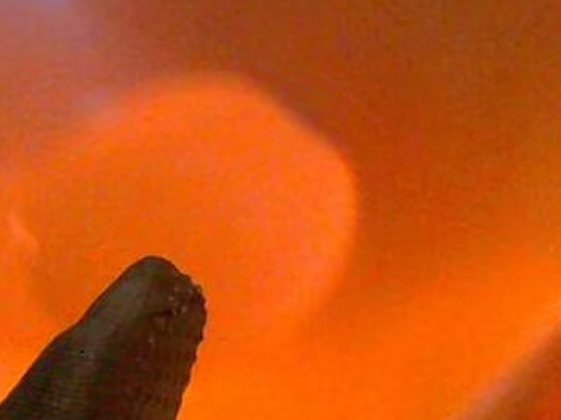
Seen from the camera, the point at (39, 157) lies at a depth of 20.2 centimetres.
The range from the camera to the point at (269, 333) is 17.0 centimetres.
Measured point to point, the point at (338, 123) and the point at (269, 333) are 6.2 centimetres apart.
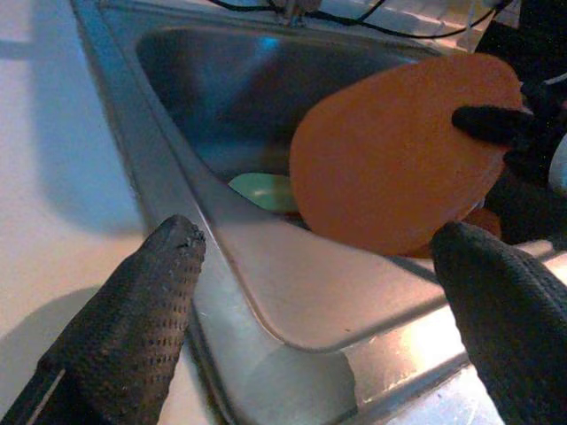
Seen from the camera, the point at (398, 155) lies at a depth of 28.5 centimetres.
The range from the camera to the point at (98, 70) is 23.1 centimetres.
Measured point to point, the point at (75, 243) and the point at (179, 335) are 7.7 centimetres apart.
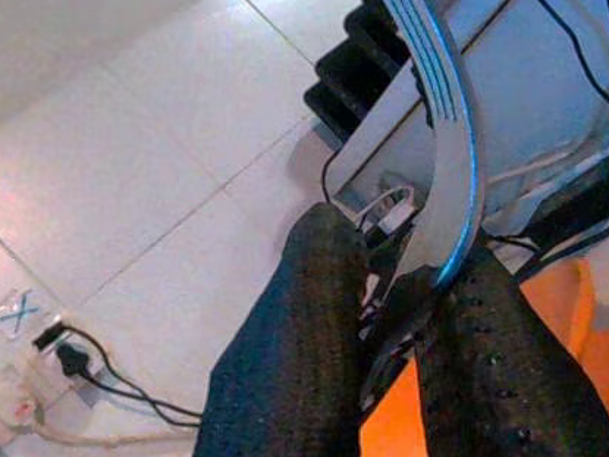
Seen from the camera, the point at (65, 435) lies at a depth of 75.5 centimetres.
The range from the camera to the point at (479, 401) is 6.3 centimetres.
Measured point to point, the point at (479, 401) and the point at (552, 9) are 45.8 centimetres apart.
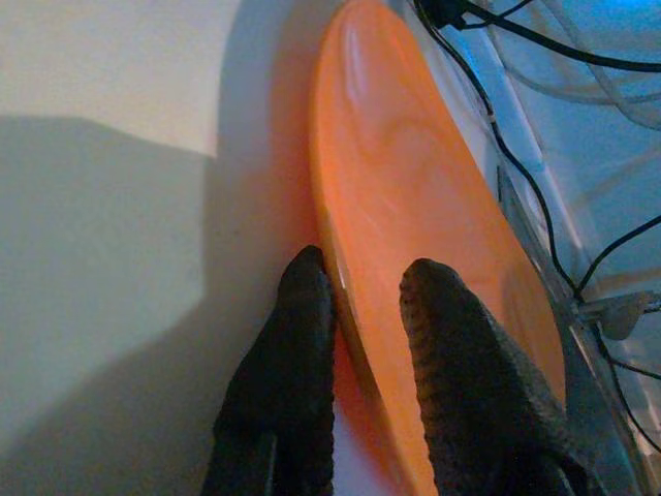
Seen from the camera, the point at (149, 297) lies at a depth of 7.6 centimetres.
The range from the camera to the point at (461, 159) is 24.0 centimetres.
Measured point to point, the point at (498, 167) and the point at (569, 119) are 11.5 centimetres apart.
